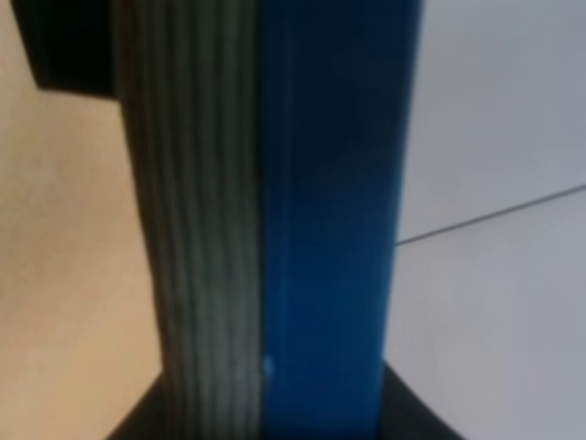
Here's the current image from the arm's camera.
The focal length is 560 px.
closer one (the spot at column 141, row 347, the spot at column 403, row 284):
The spot at column 141, row 347.
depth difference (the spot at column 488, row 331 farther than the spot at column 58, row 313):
8.6 inches.
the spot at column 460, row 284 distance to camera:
22.8 inches.
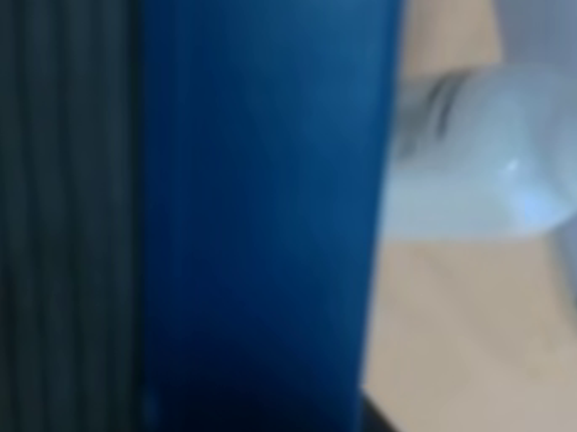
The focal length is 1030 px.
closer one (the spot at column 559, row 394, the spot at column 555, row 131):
The spot at column 555, row 131.
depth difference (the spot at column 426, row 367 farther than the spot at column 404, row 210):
3.3 inches.
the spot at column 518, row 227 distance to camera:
13.7 inches.
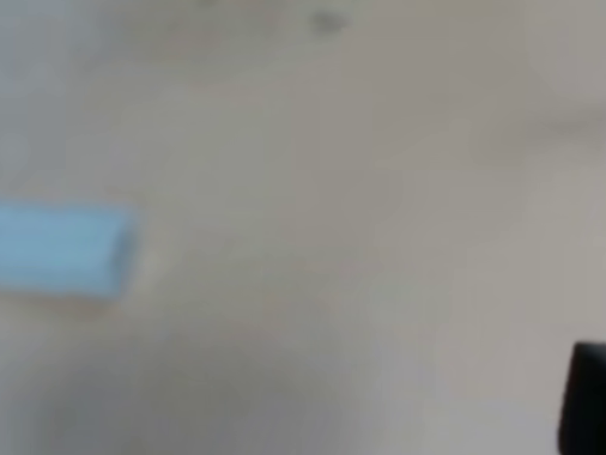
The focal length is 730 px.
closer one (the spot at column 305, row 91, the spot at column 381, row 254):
The spot at column 381, row 254.
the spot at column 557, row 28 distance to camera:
19.0 inches.
